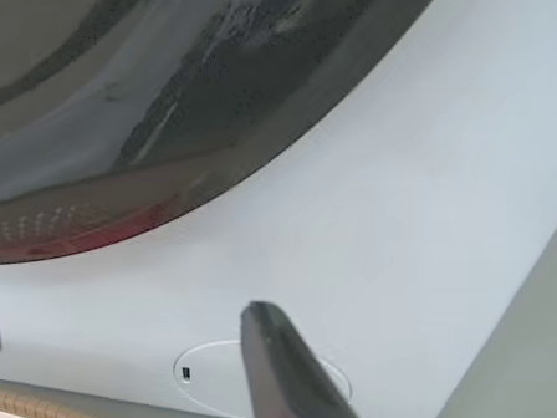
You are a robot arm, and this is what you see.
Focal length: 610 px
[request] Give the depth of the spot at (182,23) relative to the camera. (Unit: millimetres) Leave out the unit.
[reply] 208
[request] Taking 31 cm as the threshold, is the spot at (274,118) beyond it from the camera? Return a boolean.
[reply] False
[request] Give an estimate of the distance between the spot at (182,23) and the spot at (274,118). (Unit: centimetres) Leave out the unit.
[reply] 4.7
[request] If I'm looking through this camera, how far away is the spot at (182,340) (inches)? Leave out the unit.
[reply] 16.1
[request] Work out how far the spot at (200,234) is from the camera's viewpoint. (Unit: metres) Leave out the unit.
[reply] 0.330
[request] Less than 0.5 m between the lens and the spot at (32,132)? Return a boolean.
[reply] True
